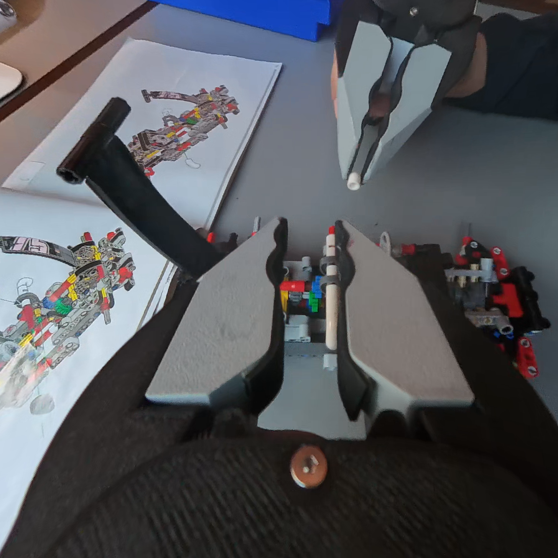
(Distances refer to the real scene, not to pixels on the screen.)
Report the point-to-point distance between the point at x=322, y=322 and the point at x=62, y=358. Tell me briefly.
About 166 mm apart.

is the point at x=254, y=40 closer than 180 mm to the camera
no

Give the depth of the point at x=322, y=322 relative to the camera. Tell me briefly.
Maybe 218 mm.

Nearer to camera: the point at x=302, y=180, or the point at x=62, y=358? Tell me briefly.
That's the point at x=62, y=358.

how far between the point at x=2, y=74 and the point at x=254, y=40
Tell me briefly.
Just about 289 mm.

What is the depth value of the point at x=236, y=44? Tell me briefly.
Approximately 372 mm.

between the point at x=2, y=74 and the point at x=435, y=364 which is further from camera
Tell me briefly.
The point at x=2, y=74 is the more distant one.

